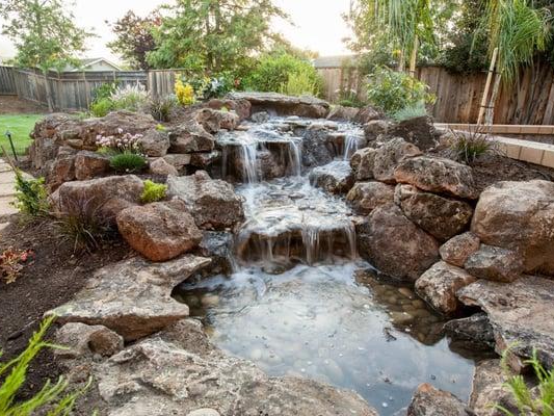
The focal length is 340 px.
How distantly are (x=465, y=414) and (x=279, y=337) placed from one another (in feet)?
4.51

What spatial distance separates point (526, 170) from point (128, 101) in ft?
22.2

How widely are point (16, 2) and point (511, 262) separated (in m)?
21.6

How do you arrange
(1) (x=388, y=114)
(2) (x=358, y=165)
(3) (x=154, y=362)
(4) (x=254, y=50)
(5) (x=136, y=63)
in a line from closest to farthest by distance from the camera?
(3) (x=154, y=362) → (2) (x=358, y=165) → (1) (x=388, y=114) → (4) (x=254, y=50) → (5) (x=136, y=63)

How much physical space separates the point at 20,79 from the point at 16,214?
16.4 meters

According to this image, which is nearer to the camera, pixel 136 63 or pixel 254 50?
pixel 254 50

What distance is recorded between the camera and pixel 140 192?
3.69 meters

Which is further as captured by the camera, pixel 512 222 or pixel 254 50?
pixel 254 50

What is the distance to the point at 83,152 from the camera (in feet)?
14.3

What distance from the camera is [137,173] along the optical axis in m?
4.32

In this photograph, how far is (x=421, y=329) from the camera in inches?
118

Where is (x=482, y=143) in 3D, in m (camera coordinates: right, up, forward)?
(2.46, 0.78, 4.09)

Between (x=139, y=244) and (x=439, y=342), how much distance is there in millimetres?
2756

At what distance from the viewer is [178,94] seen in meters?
7.32

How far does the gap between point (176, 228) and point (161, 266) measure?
1.29 ft

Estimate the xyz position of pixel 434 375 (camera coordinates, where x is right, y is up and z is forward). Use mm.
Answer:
(1157, -1229, 2509)

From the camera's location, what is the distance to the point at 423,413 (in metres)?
2.01

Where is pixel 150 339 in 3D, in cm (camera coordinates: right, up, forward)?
(-90, -93, 246)

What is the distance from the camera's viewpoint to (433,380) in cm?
248

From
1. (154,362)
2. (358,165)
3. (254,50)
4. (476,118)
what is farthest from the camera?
(254,50)

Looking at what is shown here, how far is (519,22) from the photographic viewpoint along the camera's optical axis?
183 inches

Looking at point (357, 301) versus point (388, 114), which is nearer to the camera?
point (357, 301)

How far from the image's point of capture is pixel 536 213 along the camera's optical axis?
3.14 meters
